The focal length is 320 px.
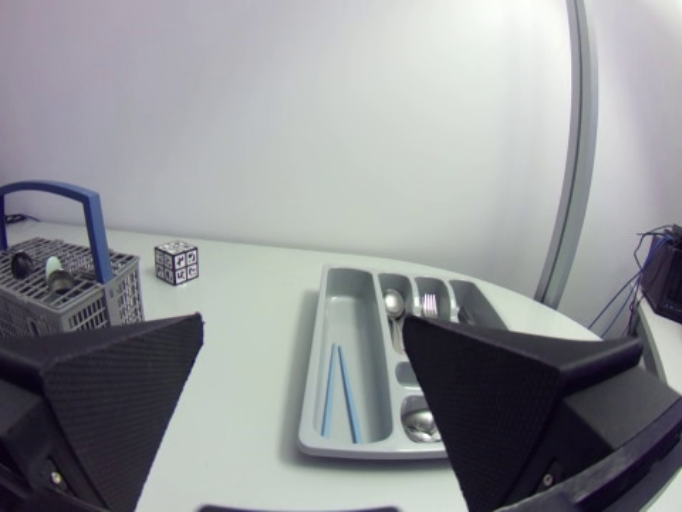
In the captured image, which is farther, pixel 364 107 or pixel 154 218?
pixel 154 218

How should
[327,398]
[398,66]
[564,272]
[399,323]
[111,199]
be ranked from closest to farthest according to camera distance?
1. [327,398]
2. [399,323]
3. [564,272]
4. [398,66]
5. [111,199]

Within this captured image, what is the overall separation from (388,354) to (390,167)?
529 mm

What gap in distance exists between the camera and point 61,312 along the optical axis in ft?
0.65

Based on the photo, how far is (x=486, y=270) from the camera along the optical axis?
0.88 m

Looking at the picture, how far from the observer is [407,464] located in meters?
0.26

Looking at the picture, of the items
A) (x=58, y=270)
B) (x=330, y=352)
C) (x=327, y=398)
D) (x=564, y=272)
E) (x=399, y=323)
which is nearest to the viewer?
(x=58, y=270)

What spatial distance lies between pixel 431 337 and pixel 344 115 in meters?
0.71

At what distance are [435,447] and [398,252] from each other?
0.63m

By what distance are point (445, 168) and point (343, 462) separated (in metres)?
0.71

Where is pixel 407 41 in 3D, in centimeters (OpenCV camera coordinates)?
(17.6, -51.5, 65.3)

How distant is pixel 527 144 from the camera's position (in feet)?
2.49

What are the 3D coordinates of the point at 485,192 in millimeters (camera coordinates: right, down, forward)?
(392, -164, 799)

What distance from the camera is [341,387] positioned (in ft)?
1.15

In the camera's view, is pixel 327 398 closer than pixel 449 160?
Yes

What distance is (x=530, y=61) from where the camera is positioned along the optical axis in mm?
675

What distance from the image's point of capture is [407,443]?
0.24m

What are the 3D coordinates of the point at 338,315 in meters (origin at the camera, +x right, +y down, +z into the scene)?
(-0.003, 0.095, 0.514)

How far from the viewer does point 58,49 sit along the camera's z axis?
0.54 meters

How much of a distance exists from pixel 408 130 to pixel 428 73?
6.26 inches

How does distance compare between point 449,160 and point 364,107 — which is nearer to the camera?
point 364,107

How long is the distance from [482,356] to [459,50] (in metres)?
0.85

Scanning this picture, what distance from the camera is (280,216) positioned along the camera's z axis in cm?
78.5
